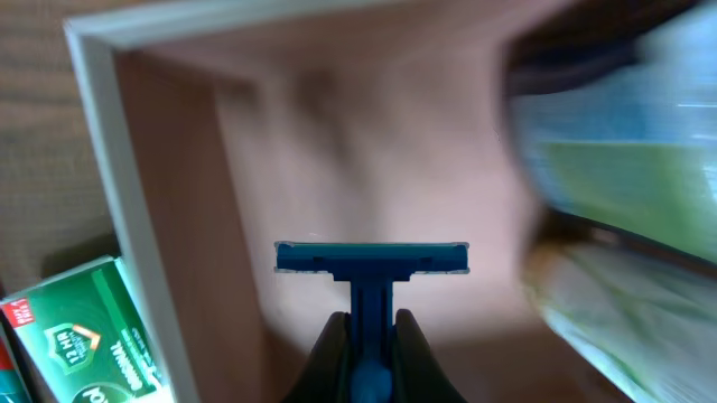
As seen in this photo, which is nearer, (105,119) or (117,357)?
(105,119)

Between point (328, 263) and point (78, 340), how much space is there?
0.139 meters

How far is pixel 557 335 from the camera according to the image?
7.93 inches

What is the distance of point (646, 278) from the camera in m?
0.126

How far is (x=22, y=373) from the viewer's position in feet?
0.584

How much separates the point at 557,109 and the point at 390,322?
10.0 cm

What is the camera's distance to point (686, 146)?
0.297 ft

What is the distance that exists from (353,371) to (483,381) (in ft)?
0.513

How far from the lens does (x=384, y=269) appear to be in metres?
0.085

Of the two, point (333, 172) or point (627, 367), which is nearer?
point (627, 367)

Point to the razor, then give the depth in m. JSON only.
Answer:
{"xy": [372, 258], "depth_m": 0.084}

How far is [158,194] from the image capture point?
0.336ft

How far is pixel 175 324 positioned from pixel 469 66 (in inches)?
6.30

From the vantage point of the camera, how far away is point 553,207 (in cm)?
18.7

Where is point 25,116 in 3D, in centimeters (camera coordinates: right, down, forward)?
(-15.2, -3.9, 16.3)

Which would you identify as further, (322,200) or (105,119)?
(322,200)

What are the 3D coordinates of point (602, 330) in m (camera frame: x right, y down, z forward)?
(0.089, 0.048, 0.133)

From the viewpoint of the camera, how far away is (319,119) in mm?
172
